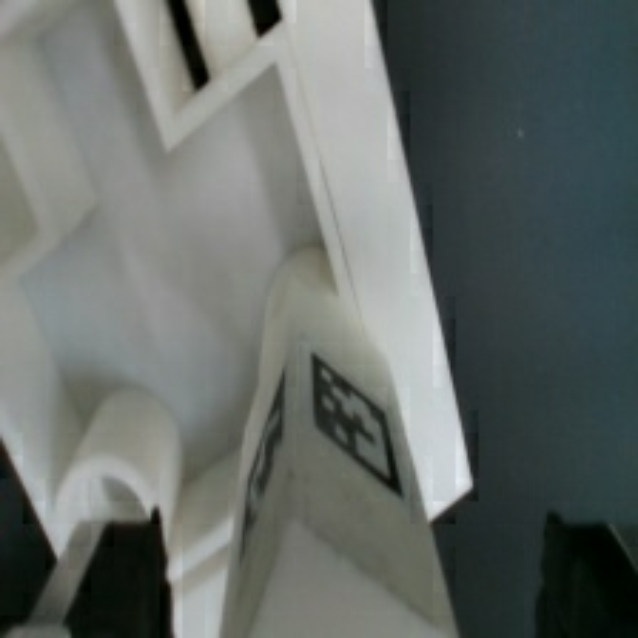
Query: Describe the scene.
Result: A white tray-like frame with raised walls and compartments lies on a dark blue-grey surface. A pale block with black-and-white square markers on its sides rises towards the camera, and a short white tube stands at the lower left. Dark gripper fingers show at the bottom corners.
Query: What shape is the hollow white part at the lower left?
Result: It is a round tube, like a hollow cylinder.
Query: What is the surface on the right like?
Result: Plain, dark blue-grey
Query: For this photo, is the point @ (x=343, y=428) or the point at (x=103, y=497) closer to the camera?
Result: the point @ (x=343, y=428)
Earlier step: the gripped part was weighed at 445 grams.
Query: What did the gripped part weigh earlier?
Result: It weighed 445 grams.
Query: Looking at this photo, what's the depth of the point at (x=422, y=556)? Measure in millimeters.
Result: about 81 millimetres
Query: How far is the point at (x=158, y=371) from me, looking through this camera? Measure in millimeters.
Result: about 158 millimetres
